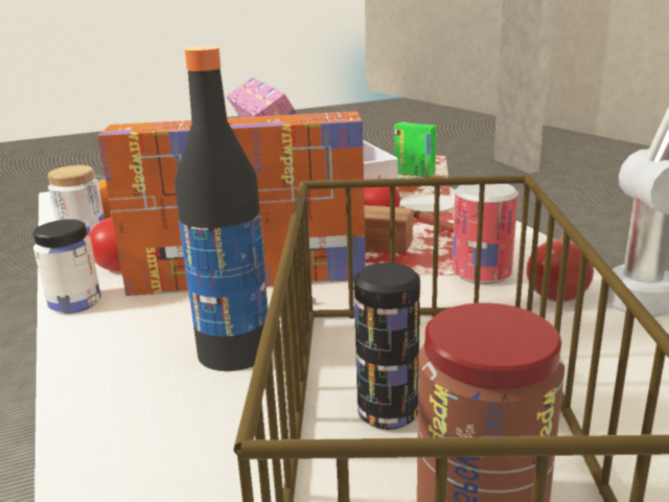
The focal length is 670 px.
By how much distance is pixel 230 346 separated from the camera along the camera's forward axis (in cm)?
64.3

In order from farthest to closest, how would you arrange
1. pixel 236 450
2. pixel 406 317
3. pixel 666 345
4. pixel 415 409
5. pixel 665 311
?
pixel 665 311 → pixel 415 409 → pixel 406 317 → pixel 666 345 → pixel 236 450

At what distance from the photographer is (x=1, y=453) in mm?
1674

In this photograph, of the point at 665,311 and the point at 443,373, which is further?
the point at 665,311

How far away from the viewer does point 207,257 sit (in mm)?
608

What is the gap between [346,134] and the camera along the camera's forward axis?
0.76m

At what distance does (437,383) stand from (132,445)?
0.29 m

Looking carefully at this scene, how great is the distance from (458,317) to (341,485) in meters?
0.15

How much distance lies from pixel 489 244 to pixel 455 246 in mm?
48

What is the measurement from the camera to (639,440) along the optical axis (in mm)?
298

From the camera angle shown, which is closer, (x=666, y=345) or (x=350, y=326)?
(x=666, y=345)

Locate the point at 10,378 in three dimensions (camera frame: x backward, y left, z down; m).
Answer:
(-1.993, 0.967, 0.380)

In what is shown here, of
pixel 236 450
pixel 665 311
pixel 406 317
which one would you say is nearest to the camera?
pixel 236 450

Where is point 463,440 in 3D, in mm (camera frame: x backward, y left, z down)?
(-301, -58, 86)

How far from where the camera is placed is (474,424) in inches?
15.16

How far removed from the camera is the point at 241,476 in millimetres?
310

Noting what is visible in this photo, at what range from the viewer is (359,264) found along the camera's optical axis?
82.2 cm

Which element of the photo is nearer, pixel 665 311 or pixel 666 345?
pixel 666 345

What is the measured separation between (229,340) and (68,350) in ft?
0.62

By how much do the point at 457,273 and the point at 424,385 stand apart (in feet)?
1.41

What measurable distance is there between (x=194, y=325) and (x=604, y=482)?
1.266 ft

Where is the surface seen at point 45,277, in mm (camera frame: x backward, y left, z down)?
(-760, 329, 30)

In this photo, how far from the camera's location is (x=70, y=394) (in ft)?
2.06
